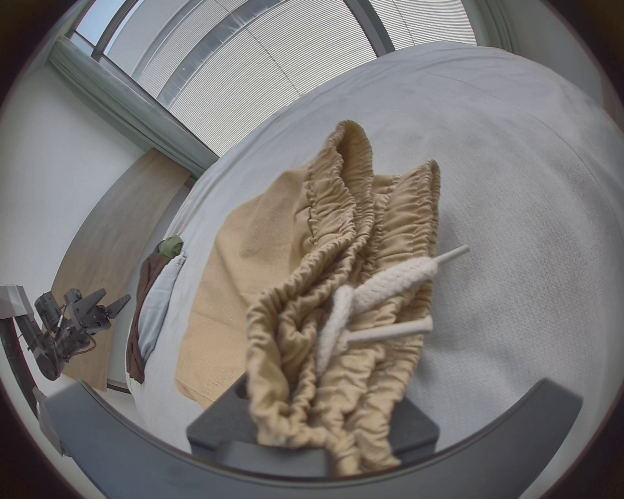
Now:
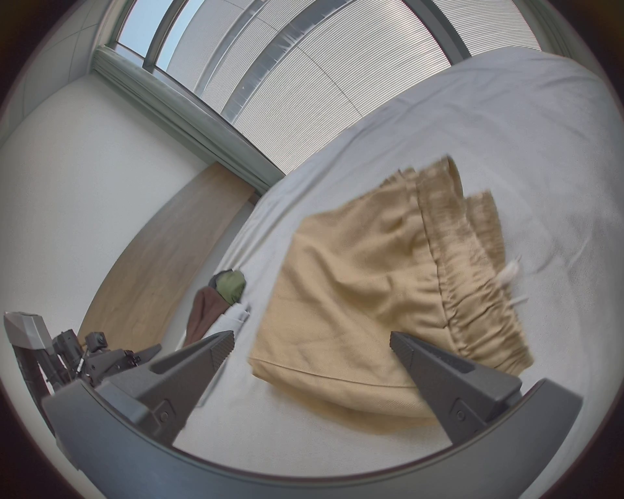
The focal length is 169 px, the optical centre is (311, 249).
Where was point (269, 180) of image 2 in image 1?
[204, 163]
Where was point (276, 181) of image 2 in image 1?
[210, 164]
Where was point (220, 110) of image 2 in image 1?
[157, 94]
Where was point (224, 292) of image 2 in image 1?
[166, 251]
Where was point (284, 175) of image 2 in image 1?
[217, 158]
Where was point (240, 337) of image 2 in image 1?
[179, 277]
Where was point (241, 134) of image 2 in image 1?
[178, 120]
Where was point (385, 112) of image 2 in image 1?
[302, 100]
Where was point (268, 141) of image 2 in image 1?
[203, 125]
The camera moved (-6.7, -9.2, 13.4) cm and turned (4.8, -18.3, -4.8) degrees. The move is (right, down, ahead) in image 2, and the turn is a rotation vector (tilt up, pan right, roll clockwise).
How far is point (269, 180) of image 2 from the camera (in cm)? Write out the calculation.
In image 1: (204, 163)
Lens distortion: too large to triangulate
Depth by eye ~ 116.3 cm
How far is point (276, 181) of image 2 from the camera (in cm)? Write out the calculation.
In image 1: (210, 164)
Lens distortion: too large to triangulate
Depth by eye ~ 117.3 cm
